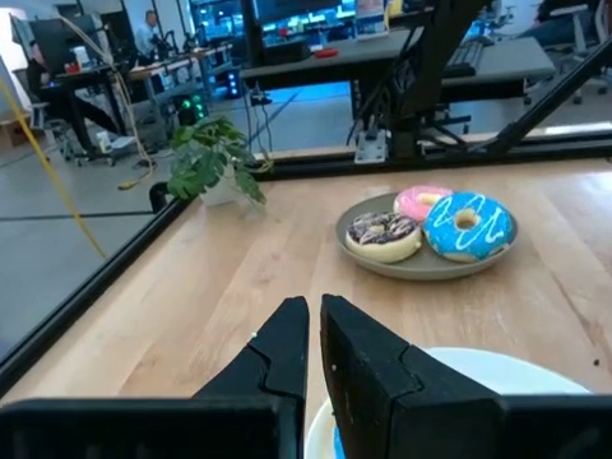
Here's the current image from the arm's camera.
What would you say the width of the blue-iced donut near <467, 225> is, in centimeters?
roughly 8.4 cm
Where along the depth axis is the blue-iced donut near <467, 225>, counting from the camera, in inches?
I'd say 16.8 in.
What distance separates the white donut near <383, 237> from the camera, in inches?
Close to 17.7 in.
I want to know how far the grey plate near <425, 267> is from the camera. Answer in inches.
Approximately 16.8 in.
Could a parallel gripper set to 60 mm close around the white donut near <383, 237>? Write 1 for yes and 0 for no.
0
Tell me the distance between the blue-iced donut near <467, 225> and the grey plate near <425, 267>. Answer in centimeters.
About 6.2 cm.
